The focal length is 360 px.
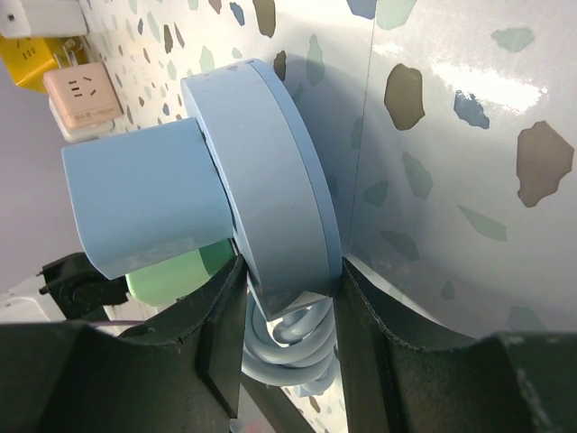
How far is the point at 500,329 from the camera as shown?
11.1 cm

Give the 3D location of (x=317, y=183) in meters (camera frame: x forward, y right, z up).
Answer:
(0.106, 0.007, 0.011)

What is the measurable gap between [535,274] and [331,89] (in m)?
0.086

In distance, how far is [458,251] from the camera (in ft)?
0.367

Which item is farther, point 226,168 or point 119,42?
point 119,42

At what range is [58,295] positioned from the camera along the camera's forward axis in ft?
1.482

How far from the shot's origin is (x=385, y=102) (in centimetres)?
11.0

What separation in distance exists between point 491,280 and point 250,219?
0.075 metres

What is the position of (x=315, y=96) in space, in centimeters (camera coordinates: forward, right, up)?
(13.4, 0.8, 4.8)

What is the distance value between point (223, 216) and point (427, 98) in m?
0.070

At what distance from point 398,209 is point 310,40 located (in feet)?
0.221

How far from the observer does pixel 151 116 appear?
12.34 inches

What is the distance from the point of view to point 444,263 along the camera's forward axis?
0.389ft

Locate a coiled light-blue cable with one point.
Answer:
[288,347]

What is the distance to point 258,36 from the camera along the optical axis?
147 mm

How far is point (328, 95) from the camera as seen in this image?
0.423 ft

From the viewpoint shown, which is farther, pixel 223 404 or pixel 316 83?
pixel 316 83

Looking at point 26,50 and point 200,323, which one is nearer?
point 200,323
